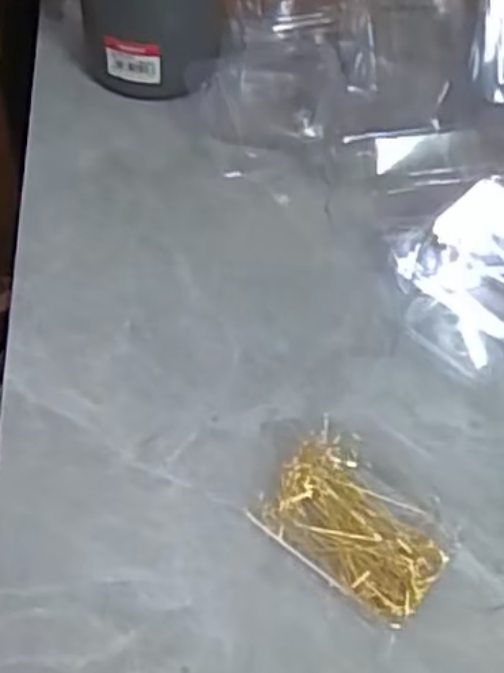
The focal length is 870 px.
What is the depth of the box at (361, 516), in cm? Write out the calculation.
Endpoints: (277, 465), (430, 593)
Actual size ≈ 7.9 cm
Size in the image = sqrt((430 - 277)^2 + (593 - 465)^2) = 199 px
Depth = focal length * actual size / size in the image = 870 * 7.9 / 199 = 34.5 cm
